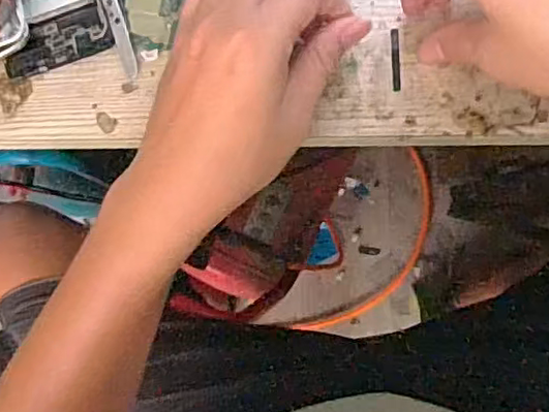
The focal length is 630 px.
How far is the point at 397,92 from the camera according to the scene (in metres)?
0.365

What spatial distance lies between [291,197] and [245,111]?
534 millimetres

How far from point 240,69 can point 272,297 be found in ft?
1.956

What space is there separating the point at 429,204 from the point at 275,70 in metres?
0.817

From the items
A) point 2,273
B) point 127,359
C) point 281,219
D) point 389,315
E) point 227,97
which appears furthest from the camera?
point 389,315

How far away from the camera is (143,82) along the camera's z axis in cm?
38.4

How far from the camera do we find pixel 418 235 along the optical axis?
42.22 inches

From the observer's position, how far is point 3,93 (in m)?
0.391

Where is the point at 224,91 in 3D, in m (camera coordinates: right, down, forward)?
(-0.024, -0.055, 0.300)

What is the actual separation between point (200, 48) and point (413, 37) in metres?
0.131

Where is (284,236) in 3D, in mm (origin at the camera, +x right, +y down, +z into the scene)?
(14, 41, 842)

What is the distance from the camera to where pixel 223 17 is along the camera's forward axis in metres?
0.304

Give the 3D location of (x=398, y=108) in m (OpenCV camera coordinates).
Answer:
(0.071, -0.056, 0.364)

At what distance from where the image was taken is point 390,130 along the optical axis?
0.364m

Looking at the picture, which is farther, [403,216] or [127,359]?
[403,216]

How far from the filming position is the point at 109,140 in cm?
38.5

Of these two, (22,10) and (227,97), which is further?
(22,10)

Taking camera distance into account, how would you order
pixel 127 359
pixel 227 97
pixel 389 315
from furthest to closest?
pixel 389 315 → pixel 127 359 → pixel 227 97

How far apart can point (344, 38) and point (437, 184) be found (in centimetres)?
77.7

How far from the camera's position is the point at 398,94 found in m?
0.365

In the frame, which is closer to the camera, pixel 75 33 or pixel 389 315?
pixel 75 33

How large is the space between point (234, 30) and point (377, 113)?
0.108 metres

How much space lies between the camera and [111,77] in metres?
0.385
